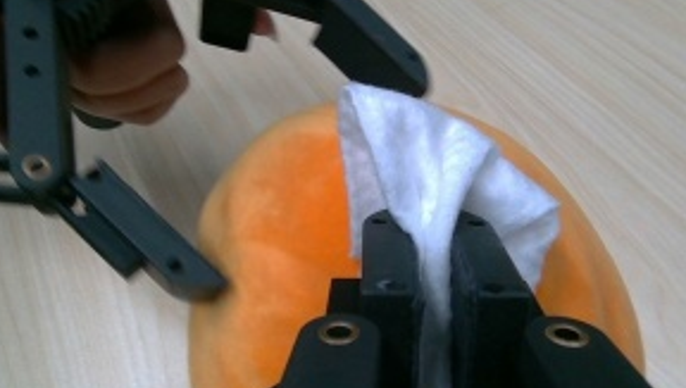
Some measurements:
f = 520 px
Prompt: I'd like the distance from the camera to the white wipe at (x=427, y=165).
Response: 4.1 inches

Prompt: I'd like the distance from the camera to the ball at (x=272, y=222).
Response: 4.6 inches

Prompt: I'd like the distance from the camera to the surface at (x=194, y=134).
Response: 11.2 inches

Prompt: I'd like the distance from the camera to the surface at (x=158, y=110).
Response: 7.9 inches

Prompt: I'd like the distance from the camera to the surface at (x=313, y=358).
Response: 2.5 inches

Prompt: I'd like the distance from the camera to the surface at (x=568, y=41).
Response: 12.4 inches

